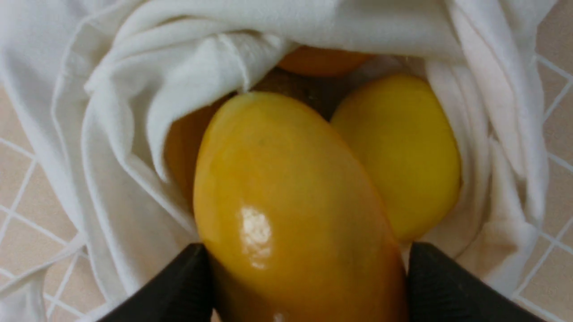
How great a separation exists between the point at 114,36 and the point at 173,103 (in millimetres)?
37

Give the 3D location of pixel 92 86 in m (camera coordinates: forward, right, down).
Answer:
(0.149, -0.071, -0.028)

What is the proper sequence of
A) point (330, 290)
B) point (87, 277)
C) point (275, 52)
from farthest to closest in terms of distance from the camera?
point (87, 277)
point (275, 52)
point (330, 290)

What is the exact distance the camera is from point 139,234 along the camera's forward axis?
0.164 metres

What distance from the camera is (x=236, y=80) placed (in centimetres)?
14.2

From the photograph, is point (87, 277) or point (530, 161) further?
point (87, 277)

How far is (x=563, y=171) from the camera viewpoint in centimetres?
24.4

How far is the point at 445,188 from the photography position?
6.44 inches

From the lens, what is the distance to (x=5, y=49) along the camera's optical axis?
0.533 ft

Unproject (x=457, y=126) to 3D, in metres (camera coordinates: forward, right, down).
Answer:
(0.164, 0.069, -0.015)

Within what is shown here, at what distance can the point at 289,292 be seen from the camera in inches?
3.89

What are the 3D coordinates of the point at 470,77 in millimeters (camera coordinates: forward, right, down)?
(158, 71, -34)

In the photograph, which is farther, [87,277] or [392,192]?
[87,277]

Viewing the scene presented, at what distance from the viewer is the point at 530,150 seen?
0.513 feet

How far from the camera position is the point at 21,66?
0.164 meters

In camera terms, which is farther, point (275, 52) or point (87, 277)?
point (87, 277)

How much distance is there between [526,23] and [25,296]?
11.48 inches

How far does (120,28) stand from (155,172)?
2.15 inches

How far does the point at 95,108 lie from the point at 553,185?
0.252m

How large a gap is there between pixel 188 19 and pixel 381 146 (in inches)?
3.37

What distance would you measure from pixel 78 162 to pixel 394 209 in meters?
0.129

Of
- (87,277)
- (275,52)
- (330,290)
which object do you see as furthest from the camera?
(87,277)

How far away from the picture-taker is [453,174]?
16.4 cm
